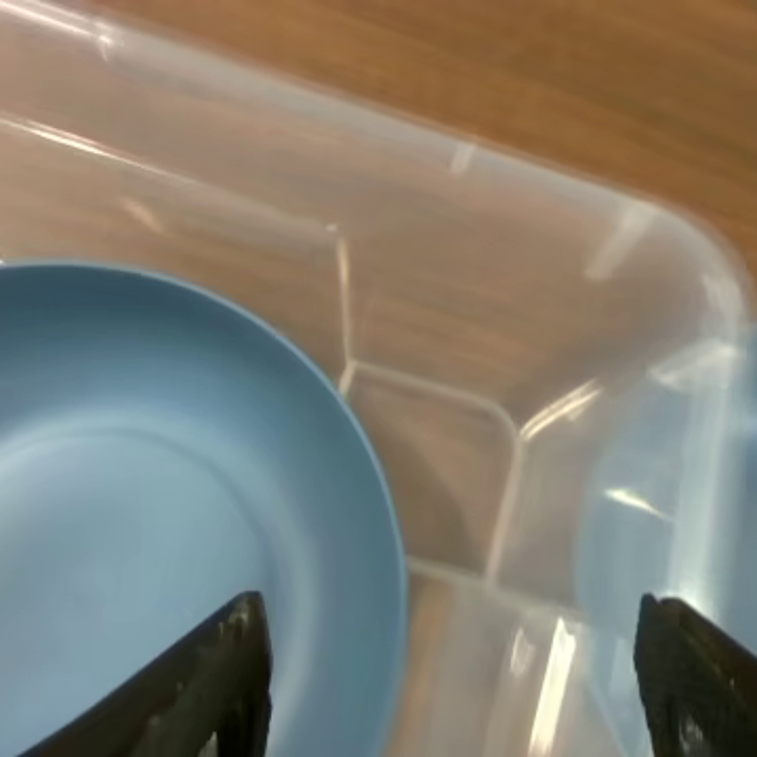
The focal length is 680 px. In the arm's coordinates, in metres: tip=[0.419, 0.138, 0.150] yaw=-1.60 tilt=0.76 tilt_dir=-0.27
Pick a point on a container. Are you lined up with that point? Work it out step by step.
Container: at (503, 297)
Where the gripper would land if it went straight down: (380, 605)
Error right in the image ≈ 0.049 m
Error up in the image ≈ 0.125 m
Image right, in the arm's axes = (cos(yaw), sin(yaw)) = (cos(-1.60), sin(-1.60)) = (-0.029, -1.000)
Image up, in the arm's axes = (-sin(yaw), cos(yaw)) = (1.000, -0.029)
Move = error right × image right + error up × image up = 0.049 × (-0.029, -1.000) + 0.125 × (1.000, -0.029) = (0.124, -0.053) m
New position = tip + move = (0.419, 0.138) + (0.124, -0.053) = (0.543, 0.085) m
Distance to move = √(0.124² + (-0.053)²) = 0.135 m
Lined up (within 0.02 m)? 0.135 ≥ 0.02, so no
